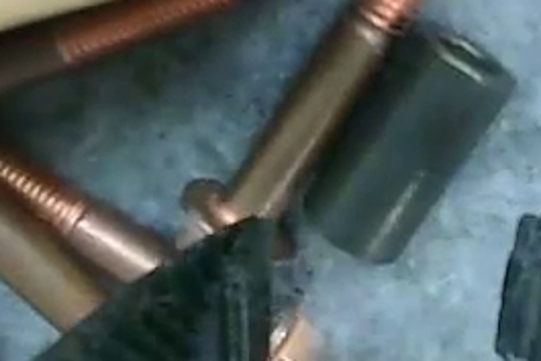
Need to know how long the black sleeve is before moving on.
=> Taking its longest dimension, the black sleeve measures about 3.7 cm.
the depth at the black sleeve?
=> The camera is separated from the black sleeve by 13.4 cm.
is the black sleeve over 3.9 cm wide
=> no
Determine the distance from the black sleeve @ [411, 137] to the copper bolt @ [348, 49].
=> The black sleeve and the copper bolt sit about 1.6 cm from each other.
